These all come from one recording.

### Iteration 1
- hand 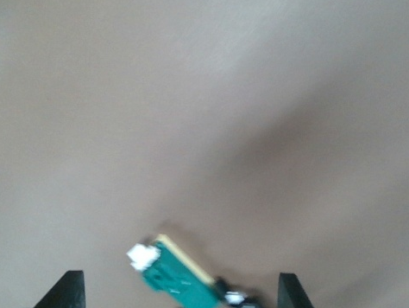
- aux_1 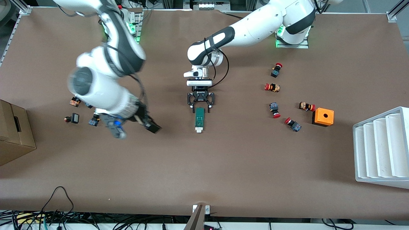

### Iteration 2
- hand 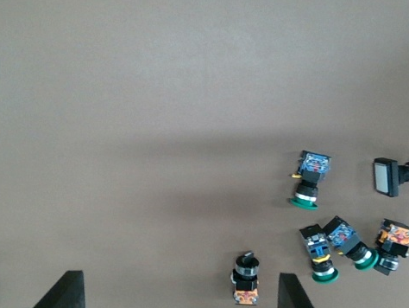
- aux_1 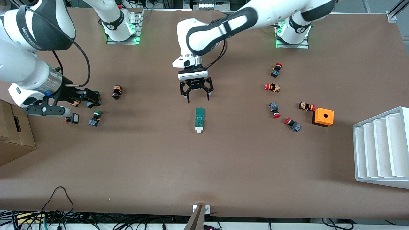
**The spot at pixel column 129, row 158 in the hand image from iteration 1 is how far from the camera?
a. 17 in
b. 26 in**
a.

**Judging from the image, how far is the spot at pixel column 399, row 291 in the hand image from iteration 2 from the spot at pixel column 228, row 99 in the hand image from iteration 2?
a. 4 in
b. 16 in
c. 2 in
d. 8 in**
b.


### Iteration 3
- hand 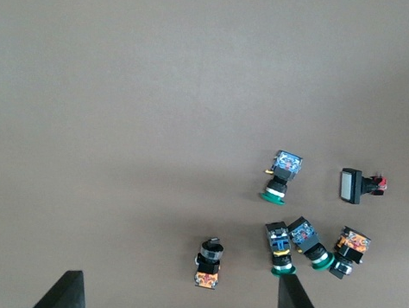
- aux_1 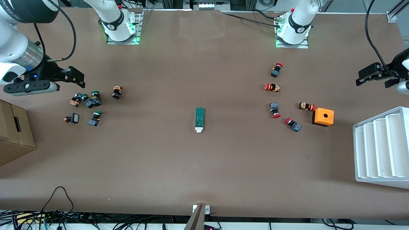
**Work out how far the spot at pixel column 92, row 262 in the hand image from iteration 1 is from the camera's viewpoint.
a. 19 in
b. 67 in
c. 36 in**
a.

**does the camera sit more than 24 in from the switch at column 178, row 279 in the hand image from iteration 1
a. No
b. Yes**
a.

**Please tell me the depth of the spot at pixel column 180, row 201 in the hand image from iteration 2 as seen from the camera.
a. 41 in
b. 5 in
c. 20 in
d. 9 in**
c.

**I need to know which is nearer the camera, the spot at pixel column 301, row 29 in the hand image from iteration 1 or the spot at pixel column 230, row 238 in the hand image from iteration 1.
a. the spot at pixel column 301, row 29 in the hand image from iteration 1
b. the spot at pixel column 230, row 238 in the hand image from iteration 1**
a.

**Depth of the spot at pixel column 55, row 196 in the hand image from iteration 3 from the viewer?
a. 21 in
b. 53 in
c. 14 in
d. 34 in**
a.

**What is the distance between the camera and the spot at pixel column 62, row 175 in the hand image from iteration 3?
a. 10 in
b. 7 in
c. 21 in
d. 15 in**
c.

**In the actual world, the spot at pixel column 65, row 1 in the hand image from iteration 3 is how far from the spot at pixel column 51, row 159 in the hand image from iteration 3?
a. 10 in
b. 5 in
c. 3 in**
a.

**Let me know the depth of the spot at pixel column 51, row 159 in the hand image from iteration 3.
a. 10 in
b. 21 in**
b.

